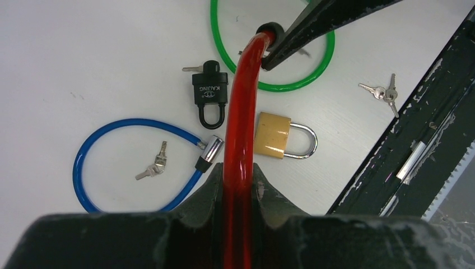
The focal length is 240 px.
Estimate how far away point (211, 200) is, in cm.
8.8
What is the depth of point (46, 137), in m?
0.41
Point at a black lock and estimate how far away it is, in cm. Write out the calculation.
Position in the image: (210, 80)
Endpoints: (210, 60), (210, 129)
Size in pixels = 129 - 60 = 69 px
Physical size: about 11.3 cm
Depth = focal length * physical size / size in pixels = 240 * 11.3 / 69 = 39.3 cm
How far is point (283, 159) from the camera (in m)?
0.39
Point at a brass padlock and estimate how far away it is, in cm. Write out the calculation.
Position in the image: (274, 124)
Endpoints: (282, 158), (290, 119)
Size in pixels = sqrt((290 - 282)^2 + (158 - 119)^2) = 40 px
Physical size: about 6.2 cm
Depth = focal length * physical size / size in pixels = 240 * 6.2 / 40 = 37.2 cm
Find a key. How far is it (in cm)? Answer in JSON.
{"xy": [378, 91], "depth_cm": 39.2}
